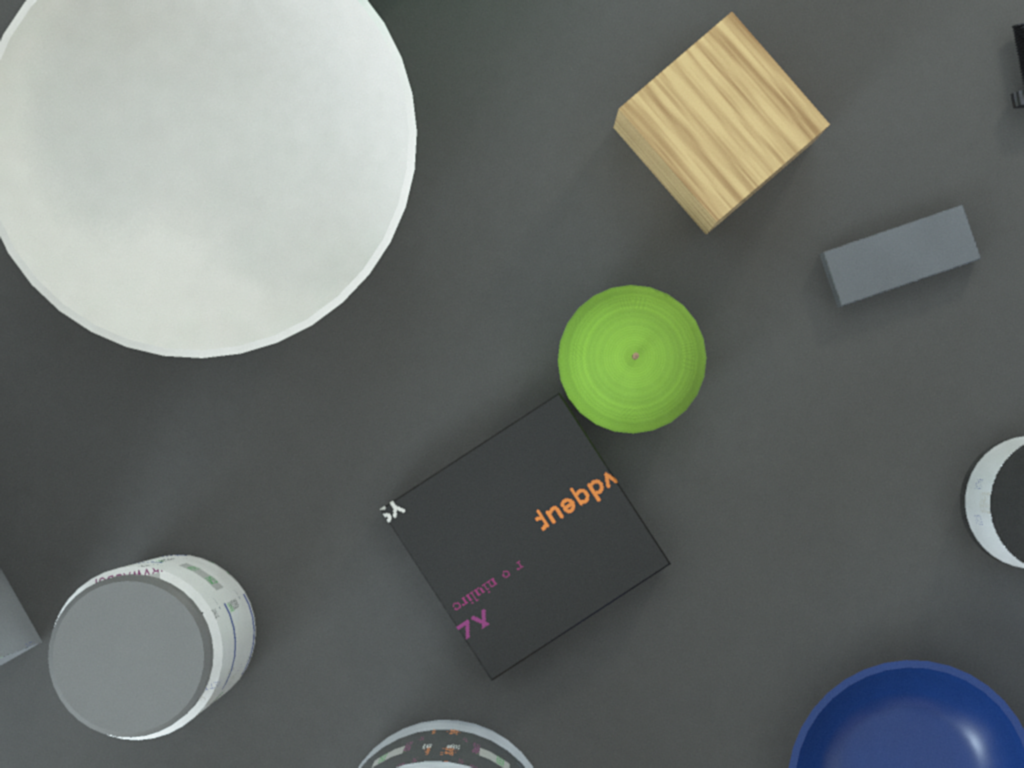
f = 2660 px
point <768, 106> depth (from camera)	1068 mm
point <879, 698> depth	1112 mm
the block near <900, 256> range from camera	1112 mm
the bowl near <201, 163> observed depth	1124 mm
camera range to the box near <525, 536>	1096 mm
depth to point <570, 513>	1096 mm
